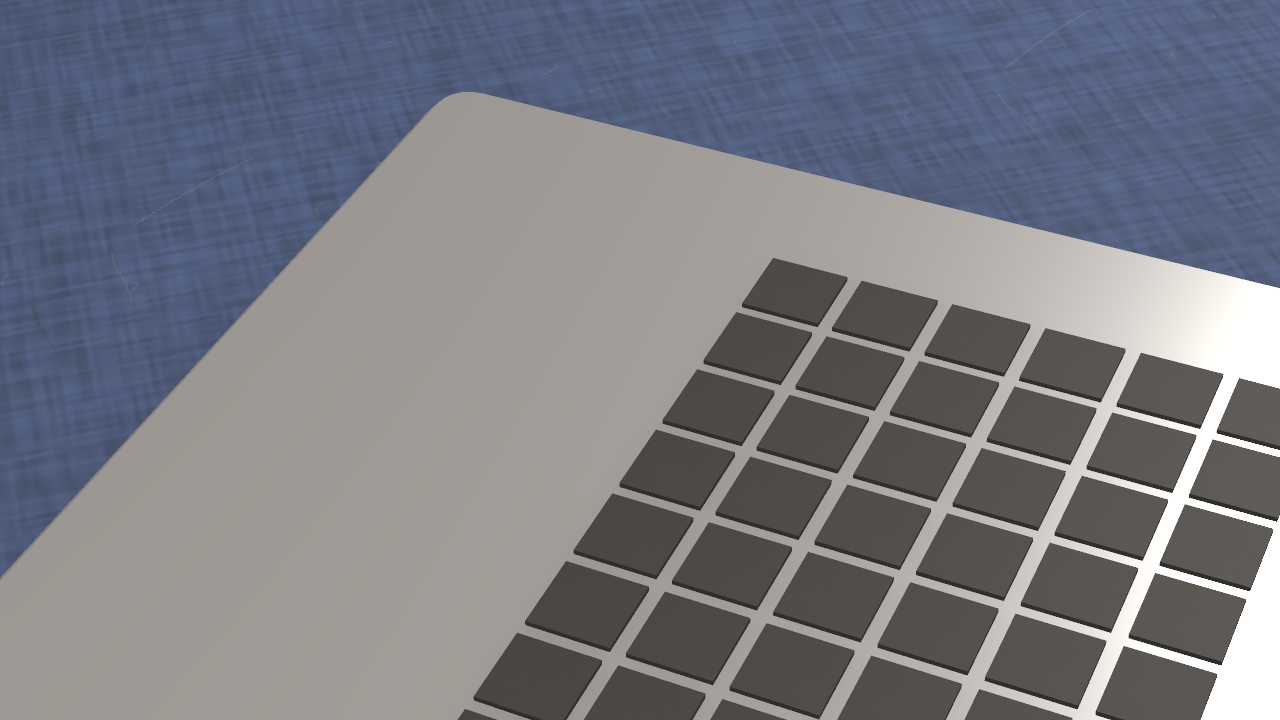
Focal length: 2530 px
(1) Okay, the surface at (x=646, y=131) versus the surface at (x=549, y=379): which one's closer to the camera?
Solution: The surface at (x=549, y=379)
(2) Check whether the distance from the camera to the surface at (x=1128, y=521) exceeds 200 millimeters. Return a boolean.
Solution: True
(3) What's the z-distance of the surface at (x=498, y=485) from the camera in millimetres? A rough figure will do.
Solution: 461 millimeters
(4) Is it more than 800 millimeters from the camera to the surface at (x=897, y=234)? Return a boolean.
Solution: False
(5) depth from camera for the surface at (x=330, y=354)
Answer in millimetres. A rough figure will do.
Solution: 491 millimeters
(6) How far from the surface at (x=549, y=379) is the surface at (x=330, y=354) in millimetres? A rough figure will do.
Solution: 44 millimeters
